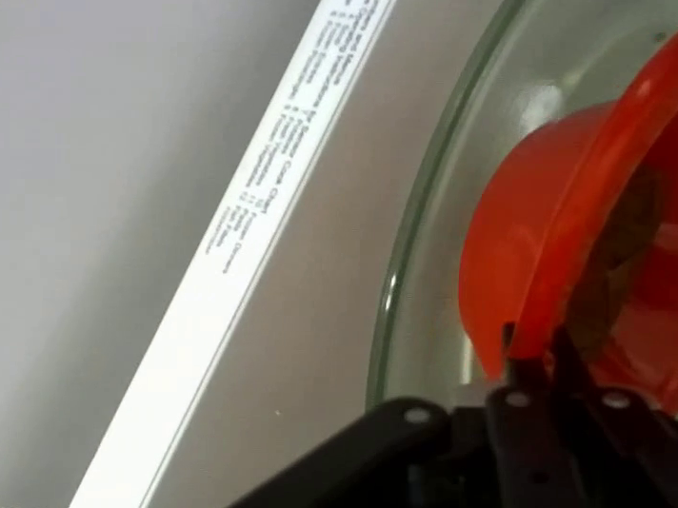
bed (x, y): Not in the image
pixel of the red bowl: column 520, row 211
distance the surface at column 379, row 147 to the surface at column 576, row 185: 9.4 cm
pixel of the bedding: Bedding not found
